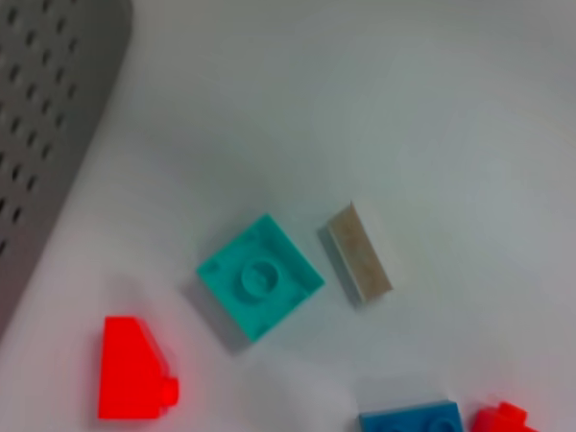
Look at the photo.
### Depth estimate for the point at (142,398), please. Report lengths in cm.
18.4cm.

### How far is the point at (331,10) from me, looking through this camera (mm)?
226mm.

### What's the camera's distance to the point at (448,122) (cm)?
21.9cm.

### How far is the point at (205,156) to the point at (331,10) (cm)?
7.5cm.

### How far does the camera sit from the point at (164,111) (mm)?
217mm.

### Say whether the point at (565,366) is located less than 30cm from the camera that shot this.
Yes.

